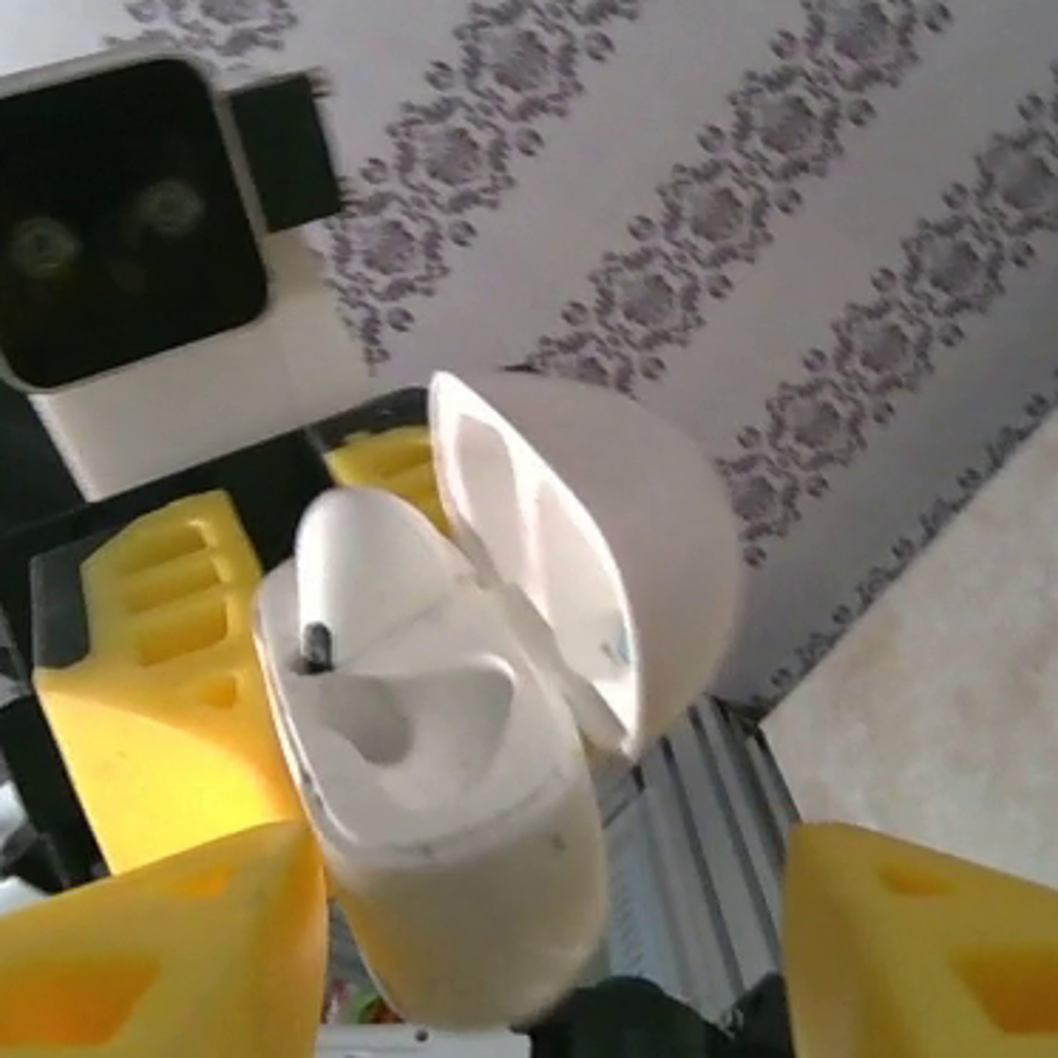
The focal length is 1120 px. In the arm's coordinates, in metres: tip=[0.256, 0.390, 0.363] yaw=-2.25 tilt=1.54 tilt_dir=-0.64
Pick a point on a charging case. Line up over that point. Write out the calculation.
Charging case: pixel (452, 815)
Spot straight below the gripper: (558, 878)
Offset right in the image ≈ 0.008 m (measured in the arm's xy plane; from this camera angle, the point appears left of the landing spot)
Offset up in the image ≈ -0.009 m (measured in the arm's xy plane; from this camera angle, the point appears above the landing spot)
Image right, in the arm's axes = (cos(yaw), sin(yaw)) = (cos(-2.25), sin(-2.25)) = (-0.628, -0.778)
Image up, in the arm's axes = (-sin(yaw), cos(yaw)) = (0.778, -0.628)
Move = offset right · image right + offset up · image up = 0.008 · (-0.628, -0.778) + (-0.009) · (0.778, -0.628) = (-0.012, -0.001) m
Target = tip + move = (0.256, 0.390) + (-0.012, -0.001) = (0.244, 0.389) m
Length of the move = √((-0.012)² + (-0.001)²) = 0.012 m
Already lined up (within 0.02 m)? 0.012 < 0.02, so yes
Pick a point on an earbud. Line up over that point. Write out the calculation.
Earbud: pixel (358, 574)
Spot straight below the gripper: (558, 878)
Offset right in the image ≈ 0.009 m (measured in the arm's xy plane; from this camera angle, the point appears left of the landing spot)
Offset up in the image ≈ 0.011 m
Image right, in the arm's axes = (cos(yaw), sin(yaw)) = (cos(-2.25), sin(-2.25)) = (-0.628, -0.778)
Image up, in the arm's axes = (-sin(yaw), cos(yaw)) = (0.778, -0.628)
Move = offset right · image right + offset up · image up = 0.009 · (-0.628, -0.778) + 0.011 · (0.778, -0.628) = (0.003, -0.014) m
Target = tip + move = (0.256, 0.390) + (0.003, -0.014) = (0.259, 0.376) m
Length of the move = √(0.003² + (-0.014)²) = 0.014 m
Already lined up (within 0.02 m)? 0.014 < 0.02, so yes
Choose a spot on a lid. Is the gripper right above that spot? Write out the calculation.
Lid: pixel (594, 531)
Spot straight below the gripper: (558, 878)
Offset right in the image ≈ 0.029 m
Offset up in the image ≈ 0.000 m
Image right, in the arm's axes = (cos(yaw), sin(yaw)) = (cos(-2.25), sin(-2.25)) = (-0.628, -0.778)
Image up, in the arm's axes = (-sin(yaw), cos(yaw)) = (0.778, -0.628)
Move = offset right · image right + offset up · image up = 0.029 · (-0.628, -0.778) + 0.000 · (0.778, -0.628) = (-0.018, -0.023) m
Target = tip + move = (0.256, 0.390) + (-0.018, -0.023) = (0.238, 0.367) m
Length of the move = √((-0.018)² + (-0.023)²) = 0.029 m
Lined up (within 0.02 m)? 0.029 ≥ 0.02, so no
